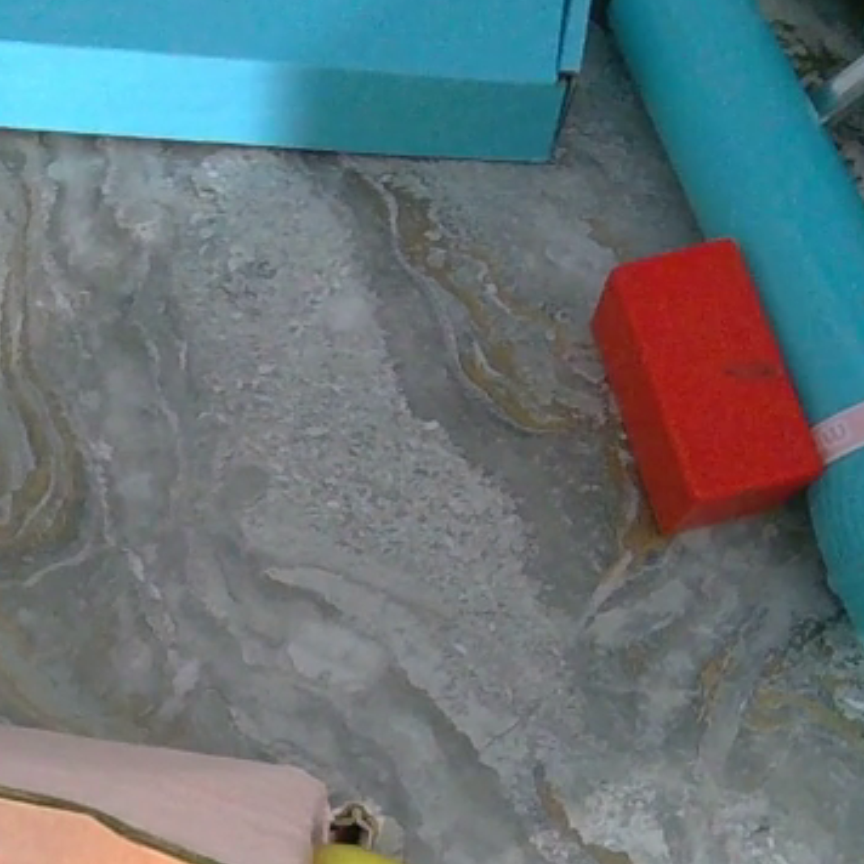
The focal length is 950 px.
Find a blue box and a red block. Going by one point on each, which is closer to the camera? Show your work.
Blue box: at (447, 59), depth ~ 23.8 cm
Red block: at (722, 445), depth ~ 20.7 cm
Compare the depths: 20.7 < 23.8
Closer: red block
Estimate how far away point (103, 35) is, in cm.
24.9
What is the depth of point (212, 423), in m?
0.253
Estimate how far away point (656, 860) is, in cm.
21.6
